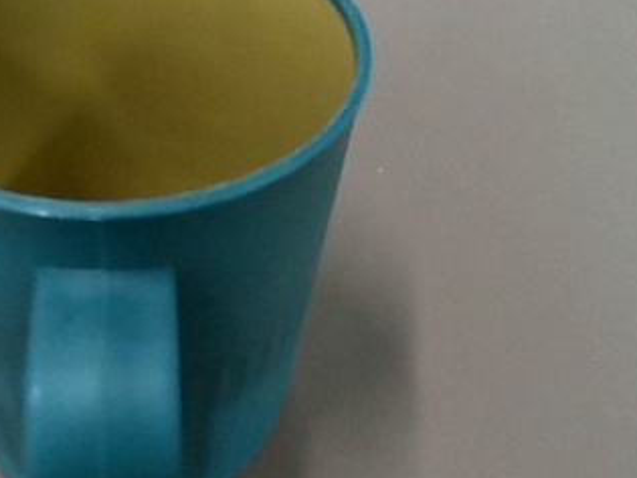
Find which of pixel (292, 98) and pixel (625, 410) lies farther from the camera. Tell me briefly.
Pixel (625, 410) is further.
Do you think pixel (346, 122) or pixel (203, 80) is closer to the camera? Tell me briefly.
Pixel (346, 122) is the nearer one.
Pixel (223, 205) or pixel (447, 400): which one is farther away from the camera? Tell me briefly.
Pixel (447, 400) is further away.
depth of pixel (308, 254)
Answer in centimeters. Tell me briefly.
That's 12.4 cm.
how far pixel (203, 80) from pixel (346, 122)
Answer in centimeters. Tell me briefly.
The distance is about 5.2 cm.
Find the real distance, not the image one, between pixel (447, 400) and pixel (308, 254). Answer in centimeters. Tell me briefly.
~8.1 cm
